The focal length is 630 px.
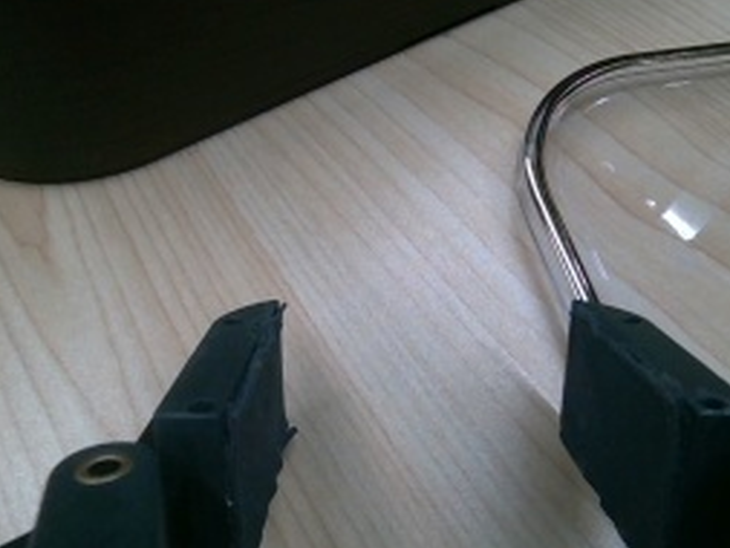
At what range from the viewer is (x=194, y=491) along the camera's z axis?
0.208 ft

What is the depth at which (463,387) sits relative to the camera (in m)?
0.11

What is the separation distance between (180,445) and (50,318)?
0.233 ft

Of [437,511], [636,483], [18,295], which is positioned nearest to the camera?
[636,483]

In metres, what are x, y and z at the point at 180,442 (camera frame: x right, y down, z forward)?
(-0.019, 0.017, 0.063)

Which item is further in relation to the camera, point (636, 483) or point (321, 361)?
point (321, 361)

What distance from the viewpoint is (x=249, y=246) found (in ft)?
0.42

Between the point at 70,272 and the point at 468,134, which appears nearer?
the point at 70,272

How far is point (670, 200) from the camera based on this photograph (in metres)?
0.14

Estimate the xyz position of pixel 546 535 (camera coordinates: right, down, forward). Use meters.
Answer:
(0.029, 0.041, 0.097)

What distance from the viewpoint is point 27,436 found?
0.11m

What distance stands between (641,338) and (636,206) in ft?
0.21

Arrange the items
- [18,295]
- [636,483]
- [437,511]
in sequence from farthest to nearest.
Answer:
[18,295] > [437,511] > [636,483]

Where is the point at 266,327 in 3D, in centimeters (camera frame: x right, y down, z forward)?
(-1.3, 0.7, 8.5)

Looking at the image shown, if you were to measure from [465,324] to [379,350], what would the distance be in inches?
0.68

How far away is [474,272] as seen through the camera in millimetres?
125

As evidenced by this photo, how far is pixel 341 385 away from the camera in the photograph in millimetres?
112

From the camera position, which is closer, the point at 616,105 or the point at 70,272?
the point at 70,272

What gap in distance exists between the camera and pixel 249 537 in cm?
6.8

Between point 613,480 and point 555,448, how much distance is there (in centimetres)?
2.9

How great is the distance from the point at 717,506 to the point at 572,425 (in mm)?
32

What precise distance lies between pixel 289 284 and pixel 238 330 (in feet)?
0.13

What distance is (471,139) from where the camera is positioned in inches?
5.76
